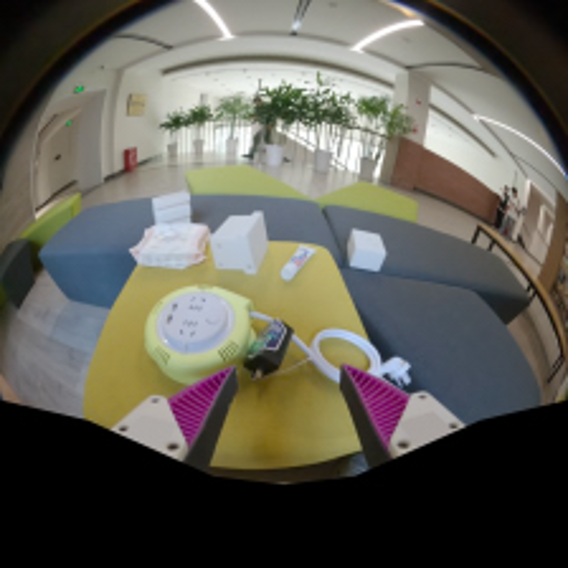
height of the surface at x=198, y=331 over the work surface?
approx. 4.9 centimeters
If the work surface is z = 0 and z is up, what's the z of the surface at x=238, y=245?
approx. 5.6 centimeters
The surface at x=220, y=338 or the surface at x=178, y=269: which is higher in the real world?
the surface at x=220, y=338
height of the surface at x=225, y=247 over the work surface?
approx. 4.9 centimeters
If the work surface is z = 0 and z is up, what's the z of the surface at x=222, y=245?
approx. 5.3 centimeters
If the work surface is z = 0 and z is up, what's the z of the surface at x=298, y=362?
approx. 0.0 centimeters
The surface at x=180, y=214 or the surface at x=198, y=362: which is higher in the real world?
the surface at x=198, y=362
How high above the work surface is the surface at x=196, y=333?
approx. 4.9 centimeters
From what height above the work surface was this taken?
approx. 24.4 centimeters
